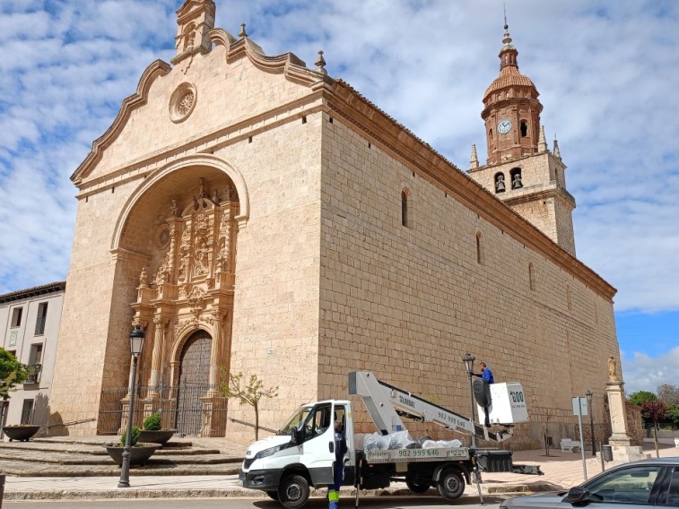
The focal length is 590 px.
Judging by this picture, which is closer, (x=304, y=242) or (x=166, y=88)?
(x=304, y=242)

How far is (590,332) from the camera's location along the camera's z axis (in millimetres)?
30789

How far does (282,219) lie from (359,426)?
17.0ft

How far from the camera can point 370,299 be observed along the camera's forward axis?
1466 centimetres

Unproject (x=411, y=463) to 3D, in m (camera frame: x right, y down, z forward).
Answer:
(1.16, 3.38, 9.52)

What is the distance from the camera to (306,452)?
881 cm

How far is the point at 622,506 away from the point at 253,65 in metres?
14.6

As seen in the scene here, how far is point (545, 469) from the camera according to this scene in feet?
49.4

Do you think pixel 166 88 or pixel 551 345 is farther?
pixel 551 345

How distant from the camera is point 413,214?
57.2 feet

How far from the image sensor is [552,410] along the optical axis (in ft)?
77.1

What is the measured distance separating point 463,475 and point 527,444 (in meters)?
11.6

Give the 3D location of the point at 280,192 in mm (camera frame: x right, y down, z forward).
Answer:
(-1486, -1565, 14789)

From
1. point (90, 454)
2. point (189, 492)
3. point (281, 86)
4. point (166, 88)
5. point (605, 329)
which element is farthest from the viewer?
point (605, 329)

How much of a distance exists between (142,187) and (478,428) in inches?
494

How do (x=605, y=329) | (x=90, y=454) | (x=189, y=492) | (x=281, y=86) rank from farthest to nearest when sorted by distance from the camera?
1. (x=605, y=329)
2. (x=281, y=86)
3. (x=90, y=454)
4. (x=189, y=492)

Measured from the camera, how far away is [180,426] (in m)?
16.5

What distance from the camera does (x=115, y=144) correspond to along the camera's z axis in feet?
65.9

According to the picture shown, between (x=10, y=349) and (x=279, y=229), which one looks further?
(x=10, y=349)

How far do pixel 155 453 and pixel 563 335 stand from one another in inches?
776

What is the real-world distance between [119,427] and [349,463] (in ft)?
37.1

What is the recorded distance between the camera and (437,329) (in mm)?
17125

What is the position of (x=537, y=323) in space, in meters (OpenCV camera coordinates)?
(8.08, 2.80, 24.06)
